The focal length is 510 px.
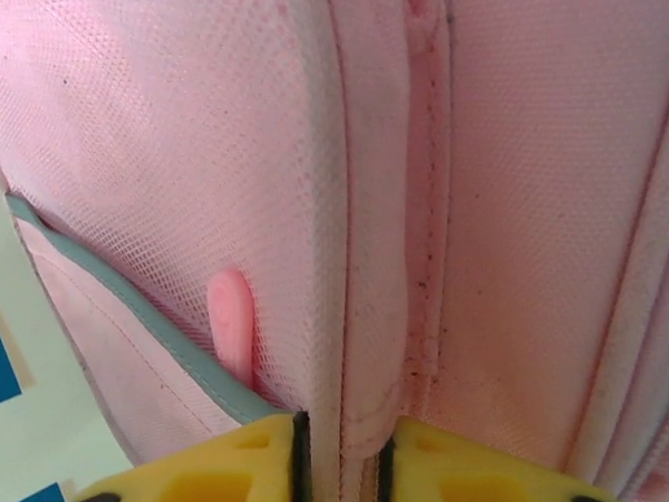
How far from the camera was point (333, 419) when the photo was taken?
7.9 centimetres

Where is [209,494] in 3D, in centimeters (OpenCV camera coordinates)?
(-1.8, 3.4, 7.1)

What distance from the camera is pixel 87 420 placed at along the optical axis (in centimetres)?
64.4

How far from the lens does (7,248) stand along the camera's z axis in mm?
574

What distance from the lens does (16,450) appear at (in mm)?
594

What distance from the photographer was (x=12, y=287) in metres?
0.579

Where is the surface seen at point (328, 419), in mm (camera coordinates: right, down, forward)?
(-1, 26, 79)

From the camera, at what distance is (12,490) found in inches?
23.37

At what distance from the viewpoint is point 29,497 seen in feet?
1.981

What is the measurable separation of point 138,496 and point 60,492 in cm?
69.9

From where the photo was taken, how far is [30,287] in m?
0.591

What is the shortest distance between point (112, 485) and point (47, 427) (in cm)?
66.2

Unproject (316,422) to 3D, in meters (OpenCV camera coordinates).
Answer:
(-0.003, 0.027, 0.080)

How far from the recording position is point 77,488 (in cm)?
64.3
